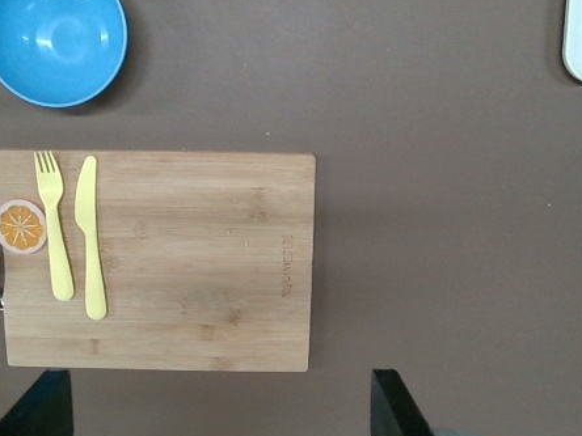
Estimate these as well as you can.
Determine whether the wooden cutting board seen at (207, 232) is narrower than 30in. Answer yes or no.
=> yes
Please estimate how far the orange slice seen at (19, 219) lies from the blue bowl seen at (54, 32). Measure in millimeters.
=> approximately 196mm
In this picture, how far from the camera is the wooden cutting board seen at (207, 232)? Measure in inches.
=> approximately 21.0in
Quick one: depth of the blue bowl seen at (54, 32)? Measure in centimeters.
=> approximately 50.3cm
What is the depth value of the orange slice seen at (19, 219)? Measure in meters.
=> approximately 0.529m
